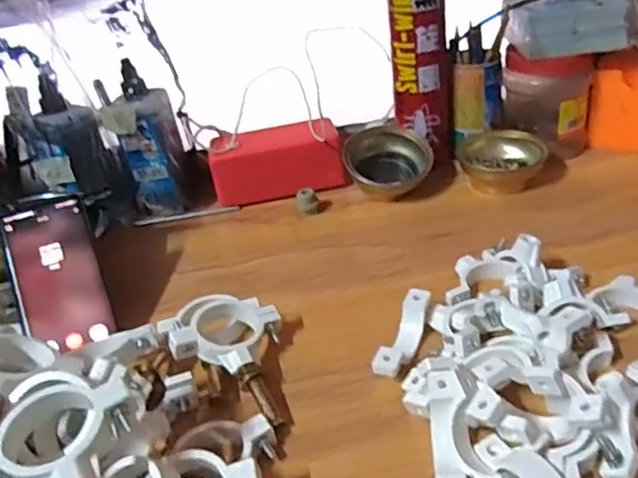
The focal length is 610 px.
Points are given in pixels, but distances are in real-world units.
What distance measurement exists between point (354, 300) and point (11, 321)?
301 millimetres

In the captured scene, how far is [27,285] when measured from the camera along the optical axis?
542 millimetres

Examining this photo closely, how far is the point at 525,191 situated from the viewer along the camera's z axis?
66.0 centimetres

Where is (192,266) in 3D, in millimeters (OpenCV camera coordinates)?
(-128, 28, 627)

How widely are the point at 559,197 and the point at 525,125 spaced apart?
15.1cm

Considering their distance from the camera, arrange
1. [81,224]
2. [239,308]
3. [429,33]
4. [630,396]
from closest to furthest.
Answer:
[630,396] < [239,308] < [81,224] < [429,33]

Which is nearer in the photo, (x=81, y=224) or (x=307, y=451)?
(x=307, y=451)

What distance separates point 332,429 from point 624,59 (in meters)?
0.55

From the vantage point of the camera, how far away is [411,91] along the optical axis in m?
0.68

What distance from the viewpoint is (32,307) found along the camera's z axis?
0.53 metres

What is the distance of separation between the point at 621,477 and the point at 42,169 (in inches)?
24.42

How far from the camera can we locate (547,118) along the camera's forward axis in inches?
28.57

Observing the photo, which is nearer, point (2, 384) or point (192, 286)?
point (2, 384)

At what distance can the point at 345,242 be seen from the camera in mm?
638

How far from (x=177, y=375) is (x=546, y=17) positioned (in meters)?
0.50

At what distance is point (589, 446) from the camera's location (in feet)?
1.21

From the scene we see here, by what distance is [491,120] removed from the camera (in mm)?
713

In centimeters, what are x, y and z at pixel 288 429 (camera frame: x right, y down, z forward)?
(-2.2, 13.6, 43.7)

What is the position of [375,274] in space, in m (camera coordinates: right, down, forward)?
(0.056, 0.035, 0.596)

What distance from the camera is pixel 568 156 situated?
720 millimetres

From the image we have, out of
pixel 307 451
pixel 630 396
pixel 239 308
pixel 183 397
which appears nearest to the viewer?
pixel 630 396

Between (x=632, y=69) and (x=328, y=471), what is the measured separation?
570 millimetres

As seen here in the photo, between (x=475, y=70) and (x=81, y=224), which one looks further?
(x=475, y=70)
